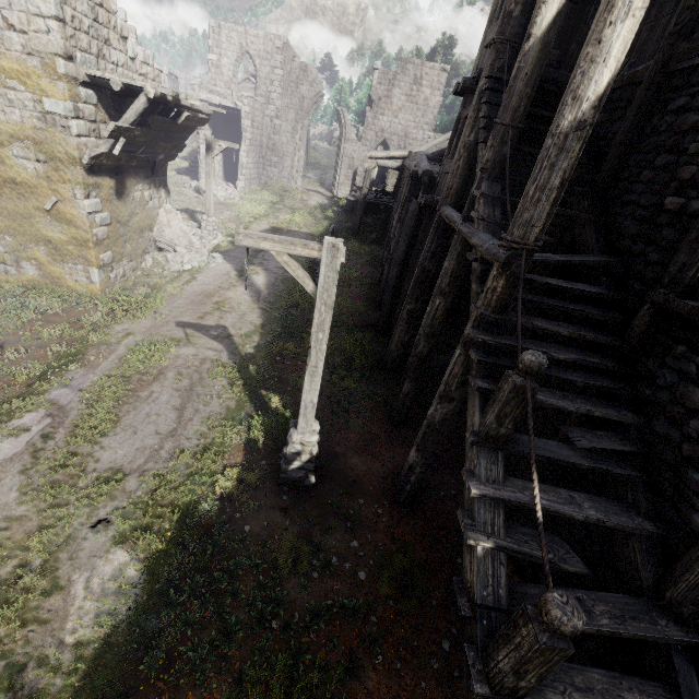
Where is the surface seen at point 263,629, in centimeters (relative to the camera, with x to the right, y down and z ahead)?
(-121, 395, 492)

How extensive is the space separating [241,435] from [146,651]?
3.82 metres

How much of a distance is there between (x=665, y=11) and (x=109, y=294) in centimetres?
1538

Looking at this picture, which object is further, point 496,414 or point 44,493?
point 44,493

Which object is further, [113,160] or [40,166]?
[113,160]

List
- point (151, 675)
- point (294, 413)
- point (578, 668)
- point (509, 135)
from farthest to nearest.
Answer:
point (294, 413), point (509, 135), point (151, 675), point (578, 668)

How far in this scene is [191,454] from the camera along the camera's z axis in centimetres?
711

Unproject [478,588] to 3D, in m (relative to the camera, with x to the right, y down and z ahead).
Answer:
(1.34, 2.46, 3.61)

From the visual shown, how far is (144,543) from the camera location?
544 cm

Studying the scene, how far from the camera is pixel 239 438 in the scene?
7828 mm

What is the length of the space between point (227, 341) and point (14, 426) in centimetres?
513

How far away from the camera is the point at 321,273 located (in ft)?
16.9

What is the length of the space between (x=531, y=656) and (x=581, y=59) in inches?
225

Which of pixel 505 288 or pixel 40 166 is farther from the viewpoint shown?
pixel 40 166

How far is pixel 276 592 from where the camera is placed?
5.31 metres

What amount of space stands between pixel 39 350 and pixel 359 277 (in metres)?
12.7

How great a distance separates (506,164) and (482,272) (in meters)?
1.94

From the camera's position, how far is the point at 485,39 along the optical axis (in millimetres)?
8758

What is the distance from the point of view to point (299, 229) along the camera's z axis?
21891 millimetres

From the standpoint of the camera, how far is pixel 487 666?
10.6 ft

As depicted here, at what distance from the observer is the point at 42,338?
31.1ft

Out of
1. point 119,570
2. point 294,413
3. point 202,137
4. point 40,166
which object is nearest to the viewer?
point 119,570

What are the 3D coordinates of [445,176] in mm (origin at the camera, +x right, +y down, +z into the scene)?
(2692, -4876, 9844)
